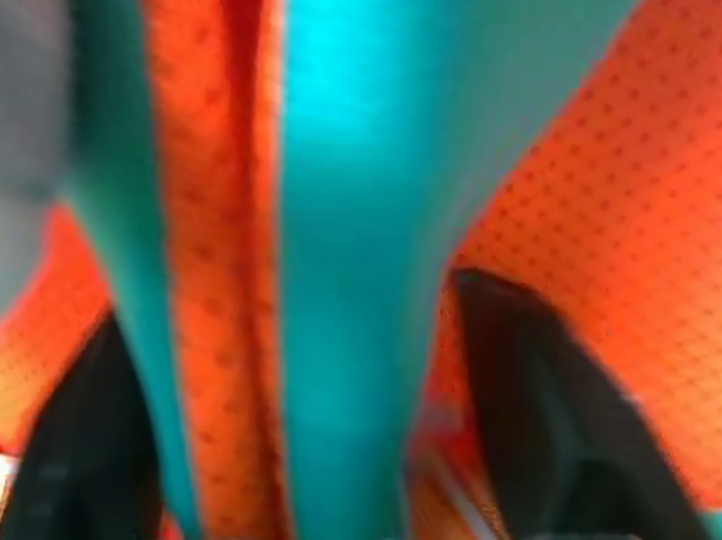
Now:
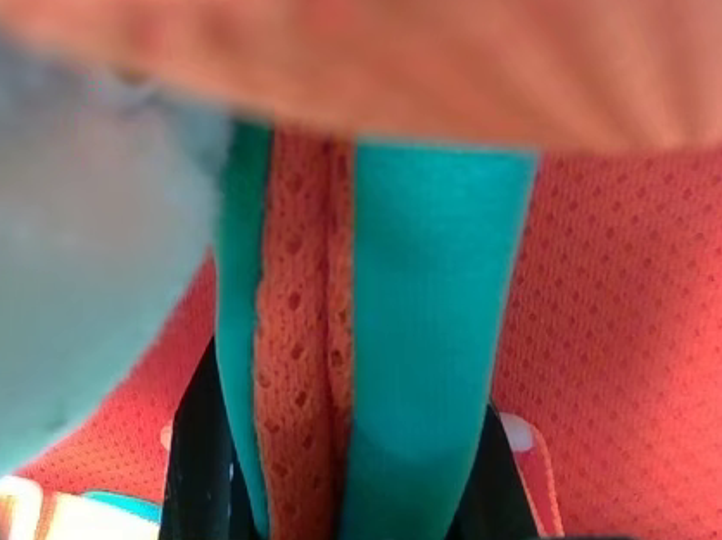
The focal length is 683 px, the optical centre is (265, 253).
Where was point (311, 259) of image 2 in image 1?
moved
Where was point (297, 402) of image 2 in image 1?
moved
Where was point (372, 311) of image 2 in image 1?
moved
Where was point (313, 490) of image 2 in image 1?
moved
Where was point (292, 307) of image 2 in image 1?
moved
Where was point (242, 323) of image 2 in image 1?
moved
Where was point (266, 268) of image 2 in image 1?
moved
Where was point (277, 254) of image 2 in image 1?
moved
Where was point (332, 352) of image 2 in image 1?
moved
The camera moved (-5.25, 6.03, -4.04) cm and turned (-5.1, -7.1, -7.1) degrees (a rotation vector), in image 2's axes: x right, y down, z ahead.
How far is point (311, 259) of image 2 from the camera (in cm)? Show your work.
Same point in image 1: it moved, so can't triangulate
Depth by eye: about 6.8 cm
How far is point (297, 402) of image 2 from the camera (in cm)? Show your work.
Same point in image 1: it moved, so can't triangulate
Depth by eye: about 7.3 cm
